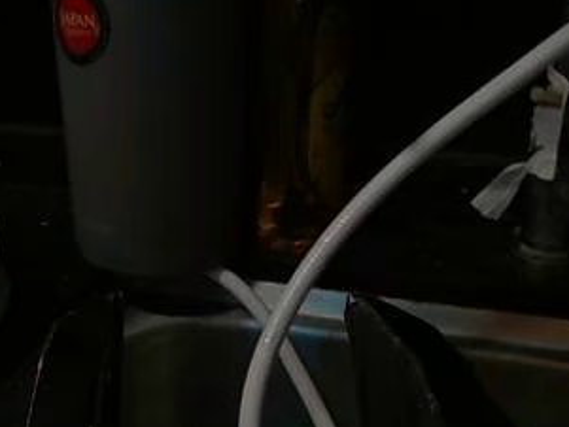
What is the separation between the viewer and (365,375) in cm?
10.5

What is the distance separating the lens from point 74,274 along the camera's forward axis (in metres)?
0.490

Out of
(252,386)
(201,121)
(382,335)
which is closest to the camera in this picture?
(382,335)

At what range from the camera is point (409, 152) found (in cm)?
38.6

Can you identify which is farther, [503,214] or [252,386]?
[503,214]

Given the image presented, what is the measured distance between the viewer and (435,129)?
1.251 ft

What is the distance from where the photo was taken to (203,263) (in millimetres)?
488

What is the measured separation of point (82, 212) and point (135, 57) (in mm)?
116

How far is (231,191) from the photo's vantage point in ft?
1.598

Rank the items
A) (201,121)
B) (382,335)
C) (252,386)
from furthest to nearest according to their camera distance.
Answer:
1. (201,121)
2. (252,386)
3. (382,335)

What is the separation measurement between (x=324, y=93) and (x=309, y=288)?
152 mm

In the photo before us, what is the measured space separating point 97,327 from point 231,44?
375mm

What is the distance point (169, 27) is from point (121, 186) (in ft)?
0.328

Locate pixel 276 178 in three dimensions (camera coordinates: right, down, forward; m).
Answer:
(-0.006, -0.023, 0.506)

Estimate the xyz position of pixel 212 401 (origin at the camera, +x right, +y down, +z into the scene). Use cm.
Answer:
(-4.6, 12.0, 48.9)

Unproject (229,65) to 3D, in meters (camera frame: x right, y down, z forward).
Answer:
(-0.033, -0.088, 0.453)

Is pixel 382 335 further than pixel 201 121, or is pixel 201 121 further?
pixel 201 121

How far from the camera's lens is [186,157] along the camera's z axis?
45.5 cm

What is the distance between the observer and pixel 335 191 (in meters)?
0.520

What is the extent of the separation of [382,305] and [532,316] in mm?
396

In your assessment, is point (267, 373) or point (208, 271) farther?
point (208, 271)

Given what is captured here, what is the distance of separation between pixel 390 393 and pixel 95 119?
37.9 cm

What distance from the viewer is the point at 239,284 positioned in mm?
493
